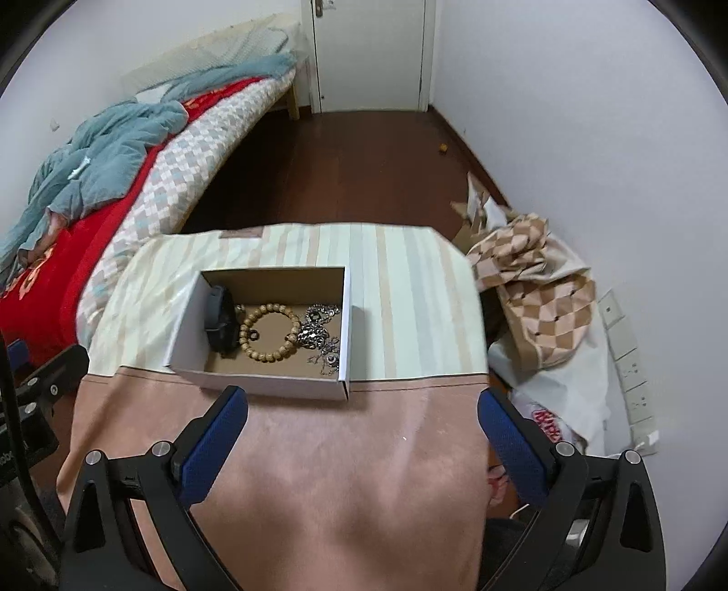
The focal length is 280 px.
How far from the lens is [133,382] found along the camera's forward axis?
26.6 centimetres

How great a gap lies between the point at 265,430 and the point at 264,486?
0.06 meters

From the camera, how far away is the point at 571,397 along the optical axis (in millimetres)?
488

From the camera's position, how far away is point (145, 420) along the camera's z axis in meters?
0.25

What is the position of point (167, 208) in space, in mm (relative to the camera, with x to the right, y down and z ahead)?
(-433, -224, 485)

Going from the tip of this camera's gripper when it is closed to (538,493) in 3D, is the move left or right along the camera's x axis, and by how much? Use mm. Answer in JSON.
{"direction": "right", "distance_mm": 51}

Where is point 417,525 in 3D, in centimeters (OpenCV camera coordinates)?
(5.3, 20.7, 20.6)

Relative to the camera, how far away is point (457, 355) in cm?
30.0

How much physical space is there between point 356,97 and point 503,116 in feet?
4.34

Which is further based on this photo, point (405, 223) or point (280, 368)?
point (405, 223)

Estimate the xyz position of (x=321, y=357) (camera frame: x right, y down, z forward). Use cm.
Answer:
(-4.4, 5.3, 30.0)

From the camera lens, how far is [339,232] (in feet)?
1.31

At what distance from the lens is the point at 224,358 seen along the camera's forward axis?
29.8 cm

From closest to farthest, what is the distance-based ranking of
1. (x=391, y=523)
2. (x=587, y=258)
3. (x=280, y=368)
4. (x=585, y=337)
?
(x=391, y=523) < (x=280, y=368) < (x=585, y=337) < (x=587, y=258)

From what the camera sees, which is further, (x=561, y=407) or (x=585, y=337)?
(x=585, y=337)

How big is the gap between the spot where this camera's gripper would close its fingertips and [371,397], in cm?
15.8

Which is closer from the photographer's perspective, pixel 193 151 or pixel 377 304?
pixel 377 304

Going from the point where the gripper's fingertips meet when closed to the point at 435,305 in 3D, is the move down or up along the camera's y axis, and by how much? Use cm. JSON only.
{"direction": "up", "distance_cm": 4.1}

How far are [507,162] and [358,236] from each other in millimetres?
1001

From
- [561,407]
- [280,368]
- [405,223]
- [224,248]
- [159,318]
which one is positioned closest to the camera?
[280,368]

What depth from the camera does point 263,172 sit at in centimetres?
130.1

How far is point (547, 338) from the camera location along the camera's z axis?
54.5 cm

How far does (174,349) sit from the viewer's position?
0.23 m

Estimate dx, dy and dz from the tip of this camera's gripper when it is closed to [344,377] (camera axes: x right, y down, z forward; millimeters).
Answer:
(-15, 17, 88)

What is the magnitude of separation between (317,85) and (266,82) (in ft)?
2.61

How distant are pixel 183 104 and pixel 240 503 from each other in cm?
180.0

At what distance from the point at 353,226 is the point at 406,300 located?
14.9cm
